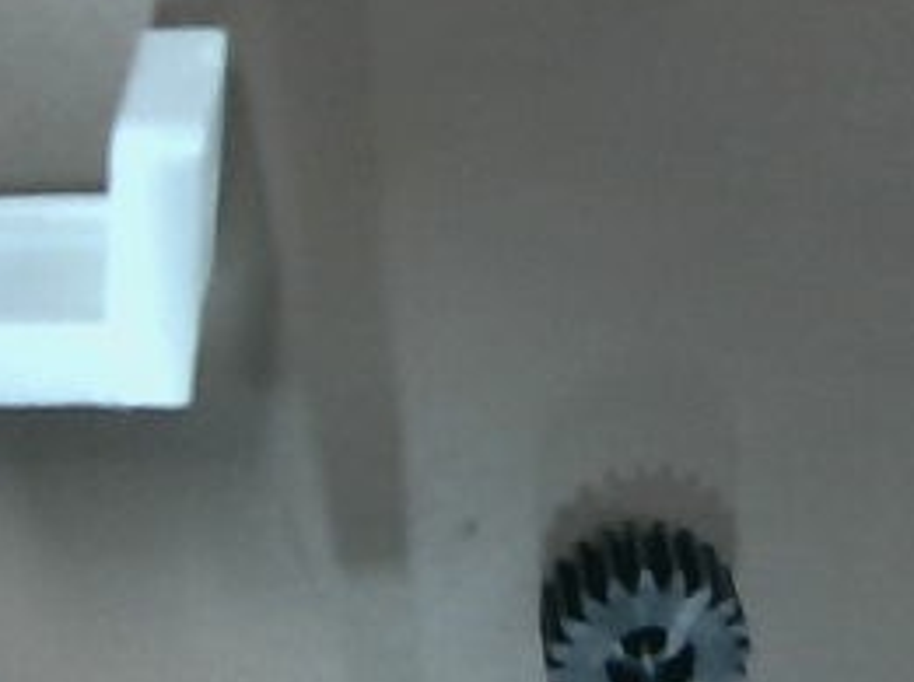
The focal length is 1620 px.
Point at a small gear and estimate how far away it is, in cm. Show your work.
Location: (646, 634)
Edge pixels: (544, 629), (747, 629)
Apparent size = 747 − 544 = 203 px
Real size ≈ 2.2 cm
Distance from the camera = focal length × real size ÷ apparent size = 1620 × 2.2 ÷ 203 = 17.6 cm
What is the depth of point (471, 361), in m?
0.16
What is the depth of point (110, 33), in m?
0.14
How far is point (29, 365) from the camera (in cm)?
13.3
